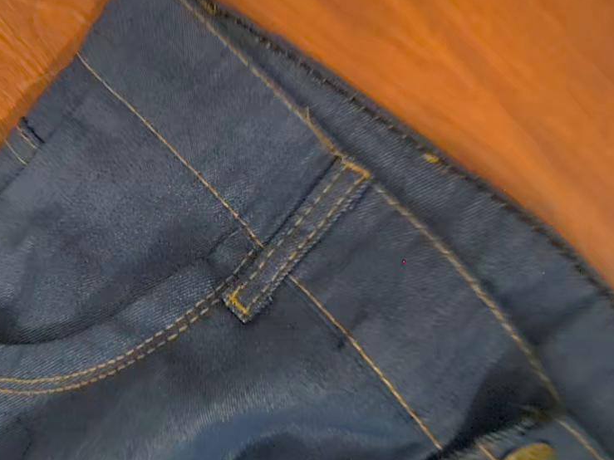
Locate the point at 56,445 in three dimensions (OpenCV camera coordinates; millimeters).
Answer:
(-97, 77, 206)

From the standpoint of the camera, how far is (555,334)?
0.19 meters

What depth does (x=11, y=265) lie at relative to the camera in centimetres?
20.1

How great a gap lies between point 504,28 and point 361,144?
54 millimetres

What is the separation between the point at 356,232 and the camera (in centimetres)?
19.0

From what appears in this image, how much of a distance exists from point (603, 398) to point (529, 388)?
0.02 metres

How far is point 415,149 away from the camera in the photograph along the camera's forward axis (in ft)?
0.62

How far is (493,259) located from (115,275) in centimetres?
12.8

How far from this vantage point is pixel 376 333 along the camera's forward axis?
19.5 centimetres

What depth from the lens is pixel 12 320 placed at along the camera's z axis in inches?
8.08

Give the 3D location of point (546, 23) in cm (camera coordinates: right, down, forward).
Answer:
(7.0, -6.0, 18.3)

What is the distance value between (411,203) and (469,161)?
2.2 centimetres

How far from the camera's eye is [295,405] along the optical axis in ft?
0.66

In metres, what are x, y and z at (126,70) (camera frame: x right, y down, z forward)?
(-0.065, -0.053, 0.187)

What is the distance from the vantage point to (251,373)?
0.20 metres

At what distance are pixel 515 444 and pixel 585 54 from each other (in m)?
0.11

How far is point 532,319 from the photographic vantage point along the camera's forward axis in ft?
0.63

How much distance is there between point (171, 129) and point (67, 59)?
0.05 meters
